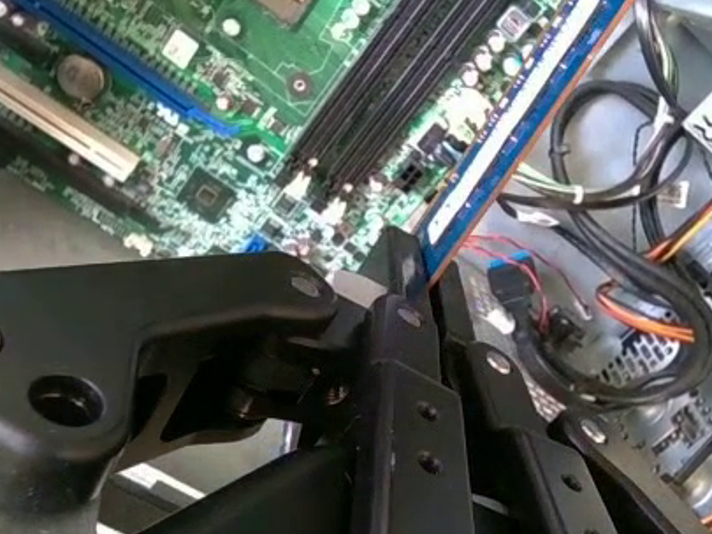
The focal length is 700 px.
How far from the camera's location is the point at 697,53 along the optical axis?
0.321 metres

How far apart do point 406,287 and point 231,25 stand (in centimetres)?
21.5

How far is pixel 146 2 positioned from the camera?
1.020 ft

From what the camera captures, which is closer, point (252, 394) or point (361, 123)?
point (252, 394)

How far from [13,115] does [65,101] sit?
2.6cm

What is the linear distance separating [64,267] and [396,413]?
0.149ft

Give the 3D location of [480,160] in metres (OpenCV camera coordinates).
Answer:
(0.027, -0.023, 0.150)

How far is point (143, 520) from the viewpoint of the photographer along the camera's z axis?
0.232 m

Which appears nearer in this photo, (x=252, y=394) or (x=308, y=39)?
(x=252, y=394)

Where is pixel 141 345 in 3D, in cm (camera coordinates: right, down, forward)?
(-2.5, 0.9, 8.2)

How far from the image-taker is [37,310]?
0.079 meters

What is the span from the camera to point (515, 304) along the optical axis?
1.049 feet

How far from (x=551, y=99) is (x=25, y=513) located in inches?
4.49

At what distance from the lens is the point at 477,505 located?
0.089 meters

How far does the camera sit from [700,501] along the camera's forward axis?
0.287m

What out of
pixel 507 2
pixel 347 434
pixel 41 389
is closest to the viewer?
pixel 41 389

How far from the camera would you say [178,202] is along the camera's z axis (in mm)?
350

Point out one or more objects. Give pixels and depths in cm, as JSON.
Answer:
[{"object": "ram", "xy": [545, 95], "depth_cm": 13.9}]
